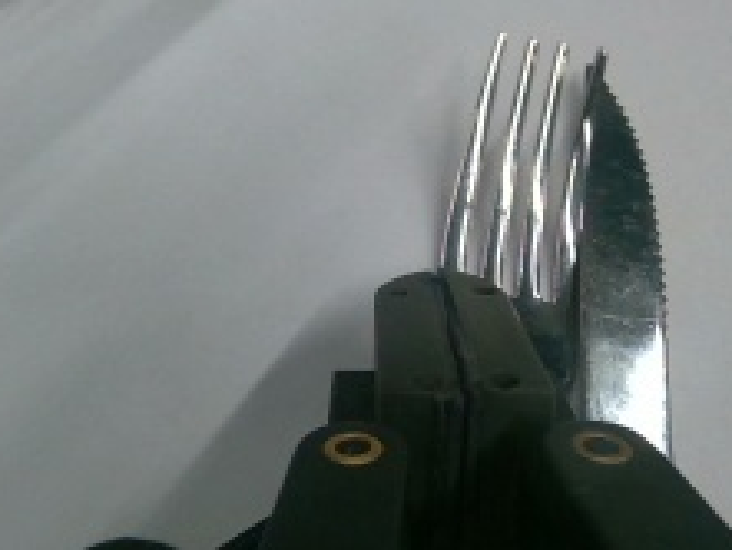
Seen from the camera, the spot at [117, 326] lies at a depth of 0.11 m.
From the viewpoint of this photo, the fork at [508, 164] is 0.13 m away.
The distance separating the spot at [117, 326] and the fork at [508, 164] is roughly 0.07 m.
